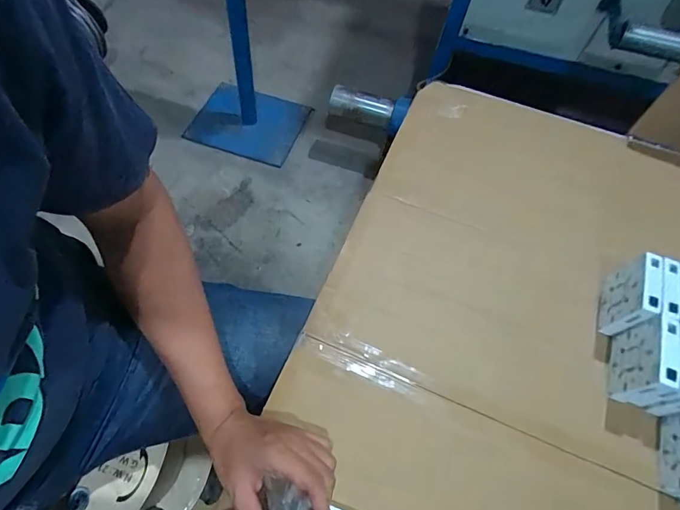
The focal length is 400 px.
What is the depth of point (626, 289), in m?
0.517
